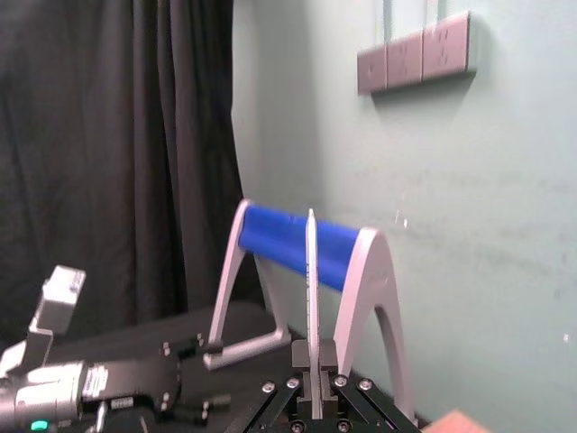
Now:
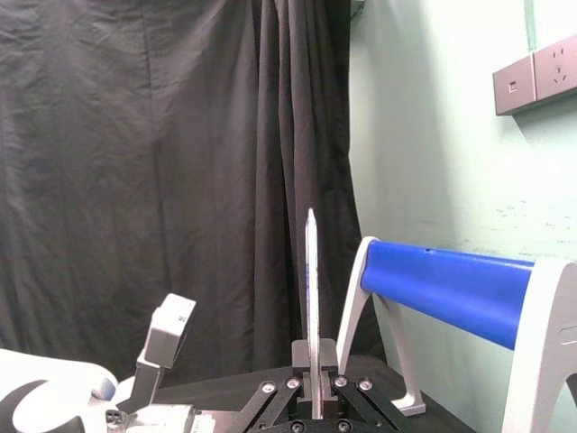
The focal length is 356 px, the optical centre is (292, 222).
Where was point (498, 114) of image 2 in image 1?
[359, 93]
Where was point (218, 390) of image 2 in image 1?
[104, 345]
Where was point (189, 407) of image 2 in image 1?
[82, 362]
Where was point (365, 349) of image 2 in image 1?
[245, 293]
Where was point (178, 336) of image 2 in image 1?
[72, 304]
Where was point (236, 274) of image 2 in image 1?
[115, 230]
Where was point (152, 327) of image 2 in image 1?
[45, 299]
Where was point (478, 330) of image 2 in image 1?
[322, 281]
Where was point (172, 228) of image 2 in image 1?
[34, 181]
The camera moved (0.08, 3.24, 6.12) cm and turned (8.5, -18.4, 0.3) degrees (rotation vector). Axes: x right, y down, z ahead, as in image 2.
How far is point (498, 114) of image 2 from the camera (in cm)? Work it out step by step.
Match in image 1: (359, 93)
Lens distortion: small
With the camera's turn undone = (359, 93) rotated by (-8.5, 18.4, -0.3) degrees = (483, 138)
Shift in y = 138 − 114 = 24 px
Pixels from centre = 138 − 222 = -84 px
Depth = (focal length × move down − pixels from centre × move ahead) / shift = (356 × 3.24 − (-84) × 6.12) / 24 = (1153.44 − (-514.08)) / 24 = 1667.52 / 24 = 69.5 cm
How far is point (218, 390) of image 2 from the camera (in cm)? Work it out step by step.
Match in image 1: (104, 345)
Lens distortion: small
With the camera's turn undone = (104, 345) rotated by (-8.5, 18.4, -0.3) degrees = (227, 391)
Shift in x = 227 − 218 = 9 px, too small to triangulate
Depth ≈ 65.4 cm
